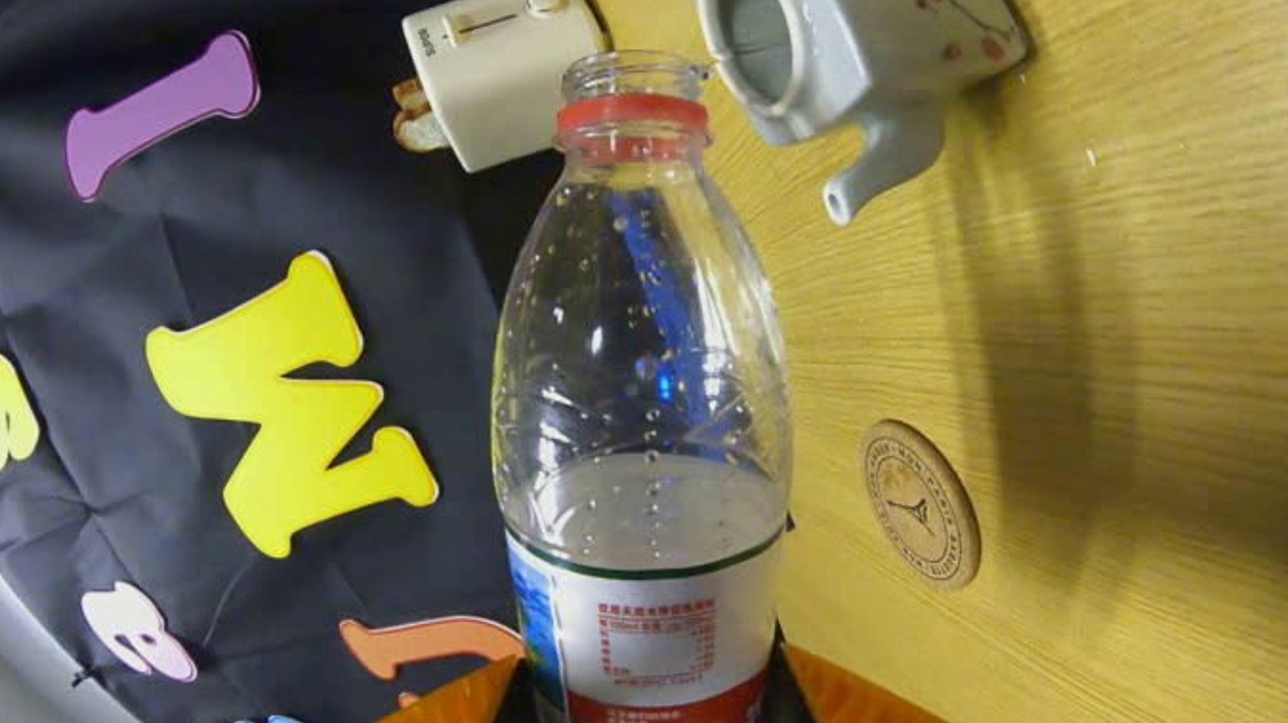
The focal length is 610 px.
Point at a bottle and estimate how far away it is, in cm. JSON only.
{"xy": [640, 470], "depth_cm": 9.6}
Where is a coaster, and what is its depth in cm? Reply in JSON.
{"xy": [920, 502], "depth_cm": 31.6}
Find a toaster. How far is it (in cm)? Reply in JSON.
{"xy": [498, 61], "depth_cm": 38.2}
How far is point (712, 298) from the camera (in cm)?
10.0
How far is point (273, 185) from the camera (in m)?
0.578
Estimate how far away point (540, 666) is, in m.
0.109
